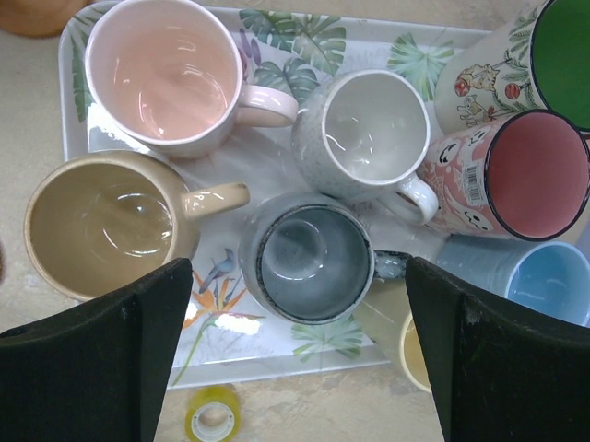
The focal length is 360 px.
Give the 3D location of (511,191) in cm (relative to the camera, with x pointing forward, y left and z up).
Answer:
(29.5, -17.3, 2.9)

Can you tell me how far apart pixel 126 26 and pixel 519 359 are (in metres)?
0.250

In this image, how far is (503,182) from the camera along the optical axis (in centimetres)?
30.2

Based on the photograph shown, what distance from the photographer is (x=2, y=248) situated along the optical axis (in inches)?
10.98

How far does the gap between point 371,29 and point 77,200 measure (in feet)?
0.900

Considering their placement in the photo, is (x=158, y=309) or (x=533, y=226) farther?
(x=533, y=226)

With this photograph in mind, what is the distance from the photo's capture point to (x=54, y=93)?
0.919 feet

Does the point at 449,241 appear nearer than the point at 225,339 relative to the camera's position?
No

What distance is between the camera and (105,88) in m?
0.213

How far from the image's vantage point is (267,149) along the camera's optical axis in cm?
31.1

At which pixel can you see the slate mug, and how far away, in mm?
(313, 262), 315 mm

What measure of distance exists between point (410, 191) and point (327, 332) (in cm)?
15.4

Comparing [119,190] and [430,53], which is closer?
[119,190]

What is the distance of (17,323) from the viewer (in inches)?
11.21

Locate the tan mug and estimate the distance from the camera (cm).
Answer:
(102,226), 26.2 cm

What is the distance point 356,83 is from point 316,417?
0.979 ft

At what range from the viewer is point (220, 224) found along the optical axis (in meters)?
0.307

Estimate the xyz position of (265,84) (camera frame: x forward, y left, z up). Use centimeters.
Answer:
(30.8, 3.1, 12.1)

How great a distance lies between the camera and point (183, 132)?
0.294m
